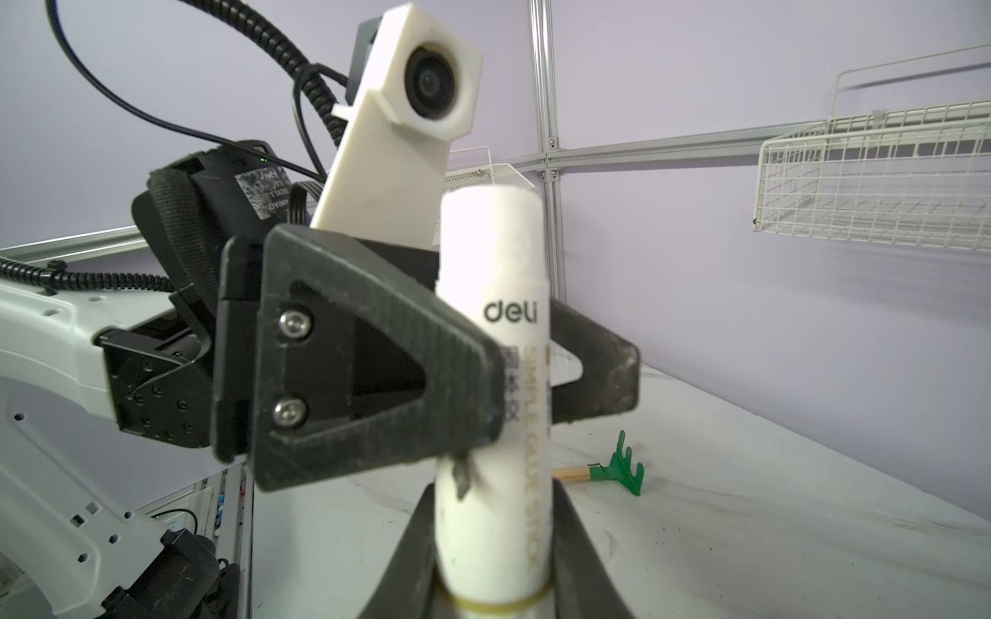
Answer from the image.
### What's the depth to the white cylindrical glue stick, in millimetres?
It's about 59 mm away.

